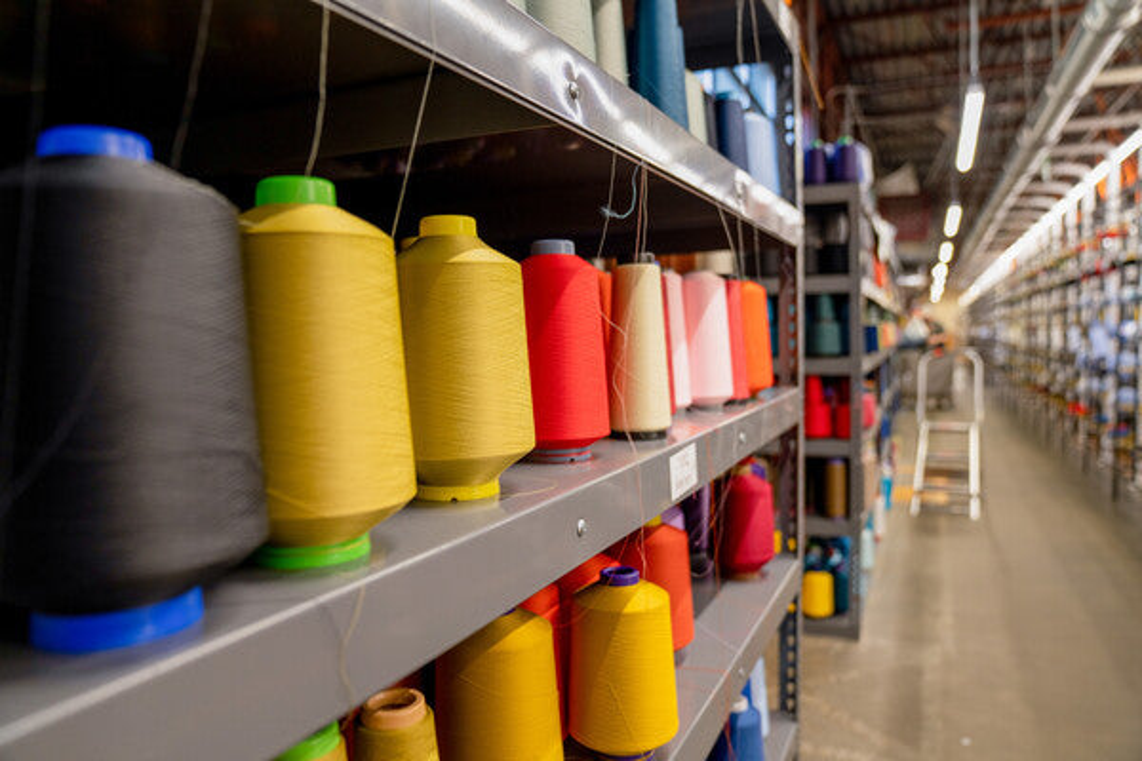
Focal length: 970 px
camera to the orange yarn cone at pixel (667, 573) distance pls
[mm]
Depth: 1540 millimeters.

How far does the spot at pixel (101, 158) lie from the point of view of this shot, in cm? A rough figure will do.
I'd say 57 centimeters.

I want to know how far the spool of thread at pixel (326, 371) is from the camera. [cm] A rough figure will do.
Around 69 centimeters.

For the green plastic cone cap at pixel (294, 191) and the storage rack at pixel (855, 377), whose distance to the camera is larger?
The storage rack sits farther back.

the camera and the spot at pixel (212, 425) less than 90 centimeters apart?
Yes

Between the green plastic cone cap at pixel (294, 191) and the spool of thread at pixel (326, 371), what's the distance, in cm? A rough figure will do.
Estimated: 14 centimeters.

